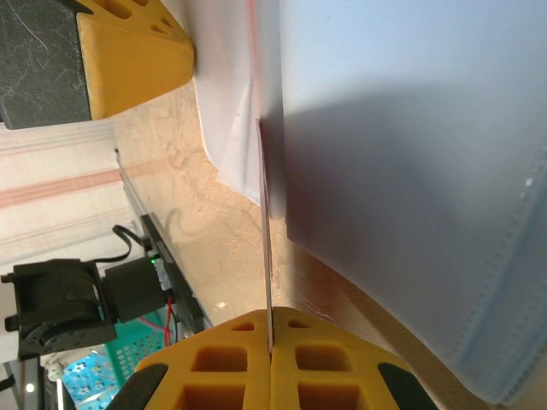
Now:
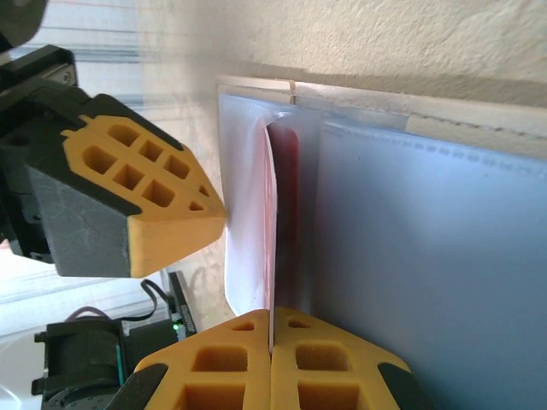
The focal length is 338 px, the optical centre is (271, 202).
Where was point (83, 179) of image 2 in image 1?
out of view
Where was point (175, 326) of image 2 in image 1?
[153, 261]
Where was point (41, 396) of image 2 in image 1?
[17, 332]
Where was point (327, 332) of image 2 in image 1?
on the gripper
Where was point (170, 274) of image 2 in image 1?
[143, 217]
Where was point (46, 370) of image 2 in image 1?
[19, 307]
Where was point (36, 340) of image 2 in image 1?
[3, 281]
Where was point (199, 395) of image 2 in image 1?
on the gripper
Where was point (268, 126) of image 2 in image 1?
out of view
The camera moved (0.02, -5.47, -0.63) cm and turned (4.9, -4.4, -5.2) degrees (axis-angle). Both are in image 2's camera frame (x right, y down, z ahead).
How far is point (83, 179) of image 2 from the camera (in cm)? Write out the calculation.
Match in image 1: out of view, so can't triangulate
Estimated depth ≈ 10.8 cm
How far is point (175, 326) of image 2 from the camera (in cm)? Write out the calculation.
Match in image 1: (153, 261)
Lens distortion: small
Without the rotation = (153, 261) rotated by (-4.9, 4.4, 5.2) degrees = (174, 280)
Shift in y = 280 - 326 = -46 px
Pixels from centre = 280 - 202 = 78 px
Depth = (focal length * move down - pixels from centre * move ahead) / shift = (338 * (-5.47) - 78 * (-0.63)) / (-46) = (-1848.86 - (-49.14)) / (-46) = -1799.72 / (-46) = 39.1 cm
